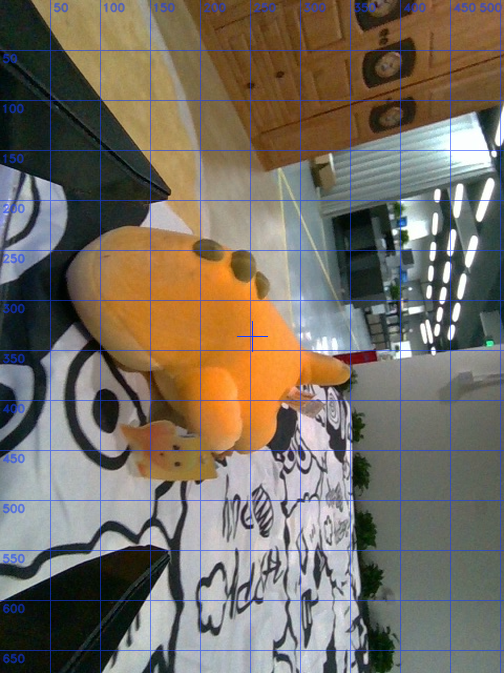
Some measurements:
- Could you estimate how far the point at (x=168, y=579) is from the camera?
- That's 34.3 centimeters.
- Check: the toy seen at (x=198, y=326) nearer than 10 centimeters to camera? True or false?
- false
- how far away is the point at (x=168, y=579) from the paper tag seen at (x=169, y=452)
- Close to 12.3 centimeters.
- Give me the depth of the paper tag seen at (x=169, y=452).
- The camera is 30.4 centimeters from the paper tag seen at (x=169, y=452).
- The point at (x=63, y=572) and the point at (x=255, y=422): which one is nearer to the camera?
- The point at (x=63, y=572), I think.
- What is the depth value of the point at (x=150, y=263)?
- Roughly 26.0 centimeters from the viewpoint.
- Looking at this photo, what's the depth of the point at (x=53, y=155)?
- Depth: 7.7 centimeters.
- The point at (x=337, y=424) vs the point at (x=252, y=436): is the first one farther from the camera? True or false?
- true
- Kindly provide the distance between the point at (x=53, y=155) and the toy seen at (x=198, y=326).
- It comes to 20.4 centimeters.
